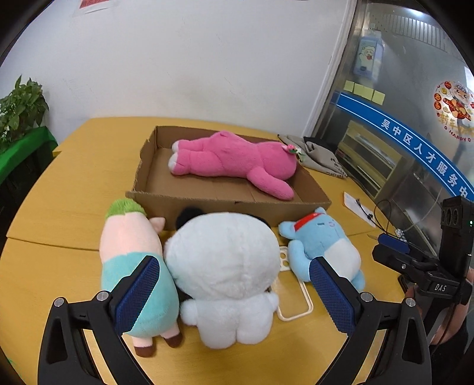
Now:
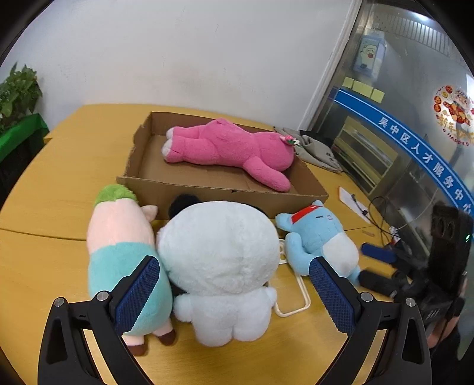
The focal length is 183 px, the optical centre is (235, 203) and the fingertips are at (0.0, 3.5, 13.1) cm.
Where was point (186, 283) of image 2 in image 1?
[191, 289]
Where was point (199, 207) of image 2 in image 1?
[202, 219]
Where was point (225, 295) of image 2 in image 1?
[227, 300]
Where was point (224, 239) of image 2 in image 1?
[226, 248]
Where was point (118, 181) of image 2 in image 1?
[127, 196]
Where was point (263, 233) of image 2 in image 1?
[262, 242]
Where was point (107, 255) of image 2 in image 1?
[119, 264]
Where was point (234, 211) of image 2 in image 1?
[235, 222]
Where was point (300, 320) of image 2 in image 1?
[303, 324]
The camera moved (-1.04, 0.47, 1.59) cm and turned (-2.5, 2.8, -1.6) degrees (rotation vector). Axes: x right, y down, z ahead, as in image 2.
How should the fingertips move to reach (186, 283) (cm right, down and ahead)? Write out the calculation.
In image 1: (191, 289)
Lens distortion: too large to triangulate
Depth ≈ 18.2 cm
Right of the camera ≈ -5.4 cm
Down from the camera ≈ 8.7 cm
From the fingertips = (right, down, depth) - fingertips = (-5.4, 8.7, 18.2) - (0.0, 3.5, 13.1) = (-5.4, 5.2, 5.1) cm
Between the fingers? no
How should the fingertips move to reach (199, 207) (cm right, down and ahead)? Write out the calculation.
In image 1: (202, 219)
Lens distortion: small
With the camera's turn undone = (202, 219) rotated by (2.5, -2.8, 1.6) degrees = (192, 210)
Shift in x = 192 - 199 = -7 px, too small to triangulate
Depth ≈ 21.1 cm
Right of the camera ≈ -4.3 cm
Down from the camera ≈ 0.4 cm
From the fingertips = (right, down, depth) - fingertips = (-4.3, 0.4, 21.1) - (0.0, 3.5, 13.1) = (-4.3, -3.1, 8.0) cm
Between the fingers? no
